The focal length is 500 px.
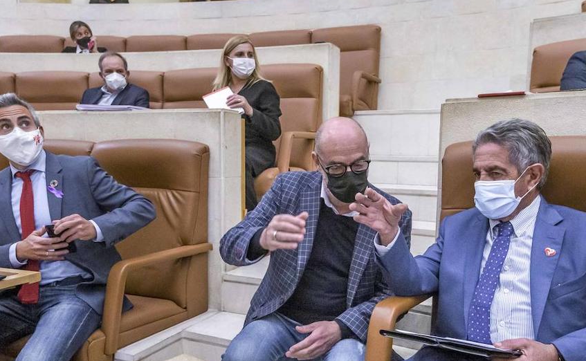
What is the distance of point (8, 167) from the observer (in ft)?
6.24

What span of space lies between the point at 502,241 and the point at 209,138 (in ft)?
4.09

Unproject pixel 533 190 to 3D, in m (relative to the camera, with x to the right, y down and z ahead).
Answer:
(0.61, 0.03, 1.27)

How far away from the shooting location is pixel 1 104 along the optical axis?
183 cm

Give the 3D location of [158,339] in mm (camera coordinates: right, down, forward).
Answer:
(-488, 577, 1797)

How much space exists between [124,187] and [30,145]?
348mm

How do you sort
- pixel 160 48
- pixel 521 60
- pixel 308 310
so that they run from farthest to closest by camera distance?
pixel 160 48, pixel 521 60, pixel 308 310

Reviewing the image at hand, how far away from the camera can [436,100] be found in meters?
4.72

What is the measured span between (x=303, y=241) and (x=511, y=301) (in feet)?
1.92

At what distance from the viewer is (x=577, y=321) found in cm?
114

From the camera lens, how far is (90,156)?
6.37 feet

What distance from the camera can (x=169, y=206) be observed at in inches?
78.3

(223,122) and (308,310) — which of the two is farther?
(223,122)

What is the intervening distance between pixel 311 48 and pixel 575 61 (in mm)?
1846

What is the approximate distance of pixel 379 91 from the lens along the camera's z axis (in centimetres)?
502

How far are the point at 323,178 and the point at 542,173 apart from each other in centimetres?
61

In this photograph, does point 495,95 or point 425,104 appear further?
point 425,104

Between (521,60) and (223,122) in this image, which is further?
(521,60)

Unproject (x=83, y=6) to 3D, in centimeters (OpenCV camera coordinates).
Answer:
(-250, -207, 615)

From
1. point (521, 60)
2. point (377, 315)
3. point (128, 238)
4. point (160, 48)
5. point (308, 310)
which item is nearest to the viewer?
point (377, 315)

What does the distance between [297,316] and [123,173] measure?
3.17ft

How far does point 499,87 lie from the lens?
14.5 ft

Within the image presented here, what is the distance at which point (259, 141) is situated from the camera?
2.71m
